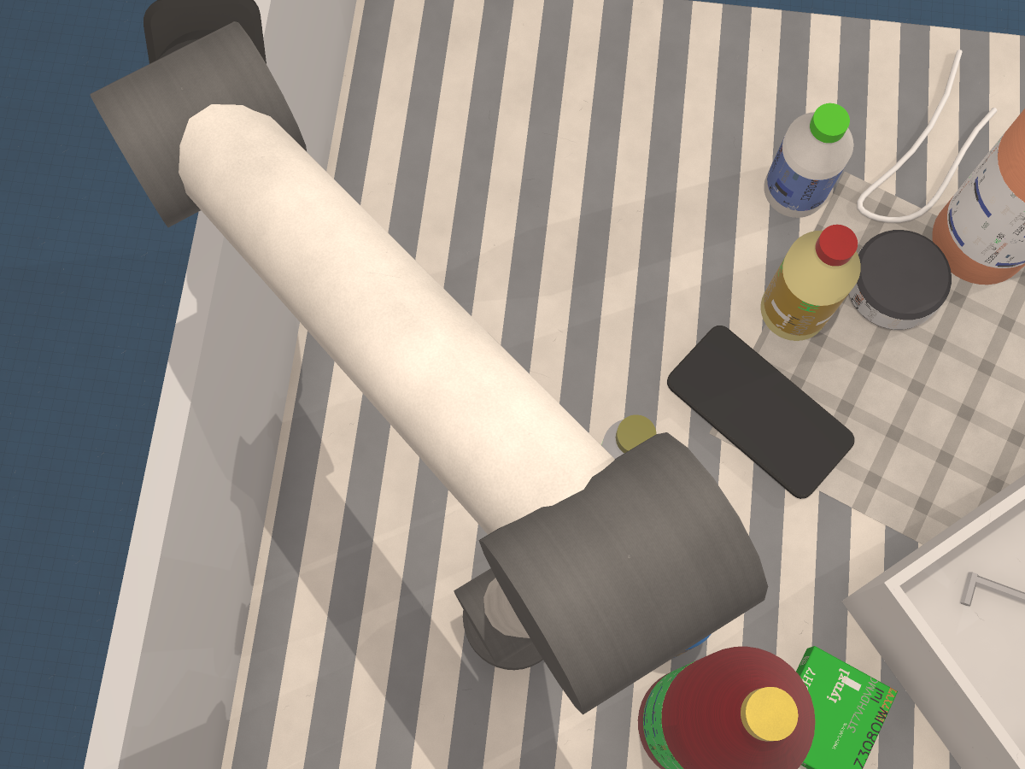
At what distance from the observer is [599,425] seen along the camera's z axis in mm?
1070

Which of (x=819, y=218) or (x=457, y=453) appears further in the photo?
(x=819, y=218)

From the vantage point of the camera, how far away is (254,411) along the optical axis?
3.149 ft

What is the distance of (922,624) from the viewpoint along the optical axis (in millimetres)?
905

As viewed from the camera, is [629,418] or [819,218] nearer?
[629,418]

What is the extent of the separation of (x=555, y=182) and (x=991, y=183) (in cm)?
37.7

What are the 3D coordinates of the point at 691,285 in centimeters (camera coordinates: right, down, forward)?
(16.2, -8.9, 110.8)

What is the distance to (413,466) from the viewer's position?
105.9cm

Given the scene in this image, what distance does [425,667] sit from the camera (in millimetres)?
1011

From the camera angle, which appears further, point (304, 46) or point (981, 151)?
point (981, 151)

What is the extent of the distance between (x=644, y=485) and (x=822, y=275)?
0.651m

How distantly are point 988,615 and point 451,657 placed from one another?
0.449m

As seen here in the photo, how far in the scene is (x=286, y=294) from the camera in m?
0.458

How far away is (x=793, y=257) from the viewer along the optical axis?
3.262 feet

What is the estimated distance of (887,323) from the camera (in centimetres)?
108.2

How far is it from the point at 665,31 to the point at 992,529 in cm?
55.0

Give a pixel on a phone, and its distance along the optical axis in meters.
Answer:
(760,411), 1.066 meters

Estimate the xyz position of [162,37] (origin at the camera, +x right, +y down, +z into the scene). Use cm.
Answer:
(-17.9, -17.8, 62.7)
